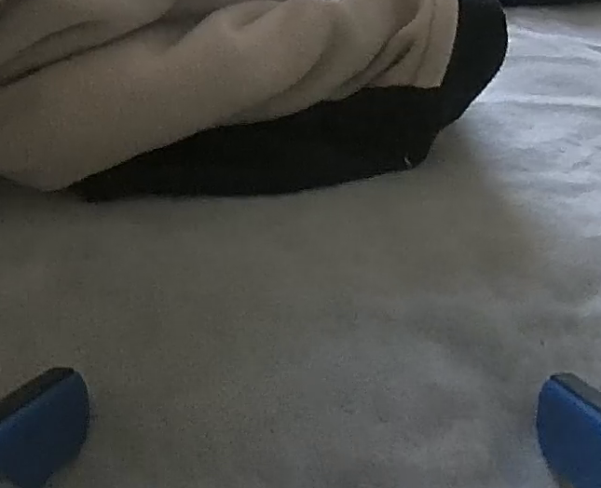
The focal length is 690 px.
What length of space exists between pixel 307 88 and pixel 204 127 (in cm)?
3.3

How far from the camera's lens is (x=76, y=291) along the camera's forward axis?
0.168m

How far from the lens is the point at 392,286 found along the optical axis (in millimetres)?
173

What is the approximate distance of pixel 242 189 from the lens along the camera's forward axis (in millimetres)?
201

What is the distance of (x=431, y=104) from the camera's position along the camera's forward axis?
211 mm

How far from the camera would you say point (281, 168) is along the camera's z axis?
204 mm

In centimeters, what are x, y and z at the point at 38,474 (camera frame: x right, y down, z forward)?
(-4.3, 3.8, 10.4)

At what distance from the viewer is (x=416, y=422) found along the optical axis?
0.463 ft

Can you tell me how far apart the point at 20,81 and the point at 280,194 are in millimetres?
82

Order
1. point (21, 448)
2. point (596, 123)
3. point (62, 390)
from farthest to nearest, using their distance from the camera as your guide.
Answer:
point (596, 123) > point (62, 390) > point (21, 448)

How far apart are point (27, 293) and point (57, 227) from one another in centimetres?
2.7

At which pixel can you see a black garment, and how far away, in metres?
(307, 153), 0.206 metres

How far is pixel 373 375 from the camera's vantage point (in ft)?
0.495

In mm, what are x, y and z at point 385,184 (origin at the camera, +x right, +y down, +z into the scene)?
(26, -18, 208)

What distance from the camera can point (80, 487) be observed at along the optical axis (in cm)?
12.7

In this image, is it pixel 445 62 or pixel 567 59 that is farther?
pixel 567 59

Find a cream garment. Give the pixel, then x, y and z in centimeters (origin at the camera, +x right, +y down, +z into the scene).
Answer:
[141, 42], at (-4.5, -5.6, 18.4)

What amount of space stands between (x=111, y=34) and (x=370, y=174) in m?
0.088

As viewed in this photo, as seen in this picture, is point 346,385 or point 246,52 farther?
point 246,52
